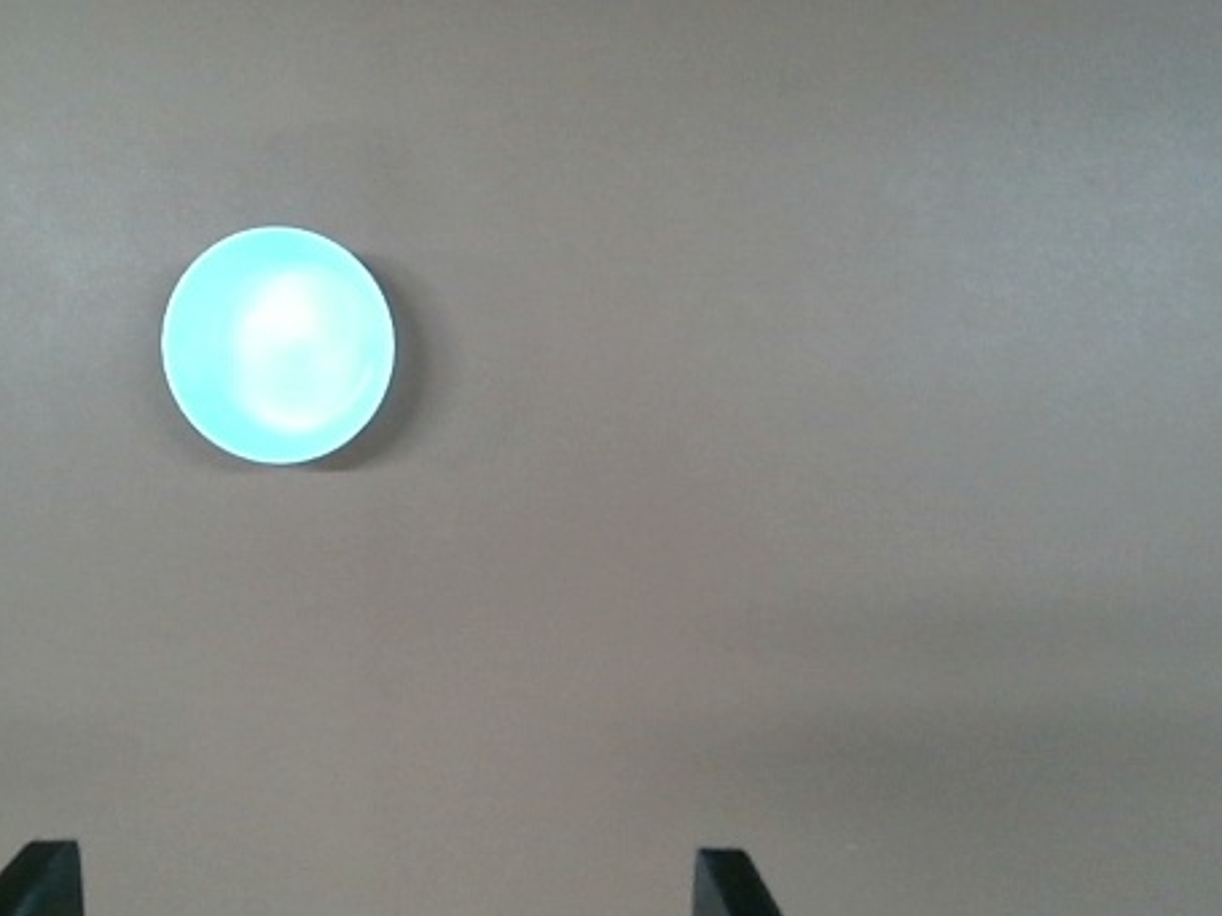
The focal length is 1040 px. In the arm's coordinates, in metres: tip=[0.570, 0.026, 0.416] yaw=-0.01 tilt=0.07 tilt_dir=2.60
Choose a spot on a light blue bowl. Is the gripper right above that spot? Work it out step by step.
Light blue bowl: pixel (277, 334)
Going straight down, the gripper lands at: (482, 538)
Offset right in the image: about -0.109 m
Offset up in the image: about 0.113 m
Image right, in the arm's axes = (cos(yaw), sin(yaw)) = (cos(-0.01), sin(-0.01)) = (1.000, -0.010)
Image up, in the arm's axes = (-sin(yaw), cos(yaw)) = (0.010, 1.000)
Move = offset right * image right + offset up * image up = -0.109 * (1.000, -0.010) + 0.113 * (0.010, 1.000) = (-0.108, 0.114) m
Target = tip + move = (0.570, 0.026) + (-0.108, 0.114) = (0.462, 0.140) m
Length of the move = sqrt((-0.108)^2 + 0.114^2) = 0.157 m
Lined up (within 0.02 m)? 0.157 >= 0.02, so no
